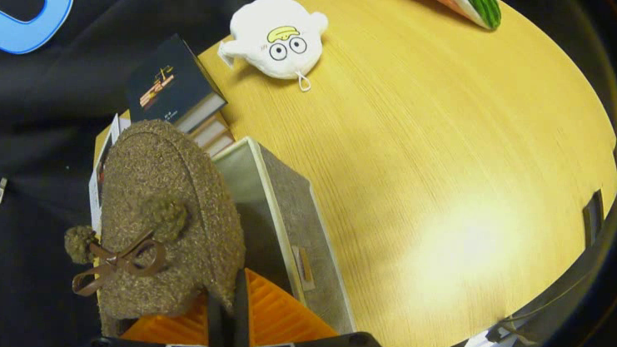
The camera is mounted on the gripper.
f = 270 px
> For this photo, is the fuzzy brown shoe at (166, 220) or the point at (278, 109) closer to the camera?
Pretty sure it's the fuzzy brown shoe at (166, 220).
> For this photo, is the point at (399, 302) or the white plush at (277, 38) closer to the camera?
Pretty sure it's the point at (399, 302).
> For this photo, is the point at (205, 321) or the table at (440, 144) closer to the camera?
Pretty sure it's the point at (205, 321).
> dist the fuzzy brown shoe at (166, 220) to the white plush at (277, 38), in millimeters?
It's about 370 millimeters.
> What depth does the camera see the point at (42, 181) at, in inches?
Depth: 25.7 inches.
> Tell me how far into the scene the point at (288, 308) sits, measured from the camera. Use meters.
Close to 0.103 meters.
